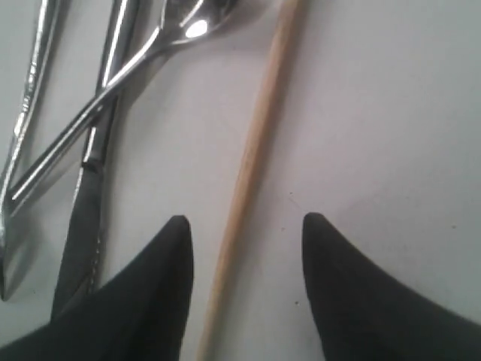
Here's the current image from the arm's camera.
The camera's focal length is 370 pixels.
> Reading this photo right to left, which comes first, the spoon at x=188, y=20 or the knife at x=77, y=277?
the spoon
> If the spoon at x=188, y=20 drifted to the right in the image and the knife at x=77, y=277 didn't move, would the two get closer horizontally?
no
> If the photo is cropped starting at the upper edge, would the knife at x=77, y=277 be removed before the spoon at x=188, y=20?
no
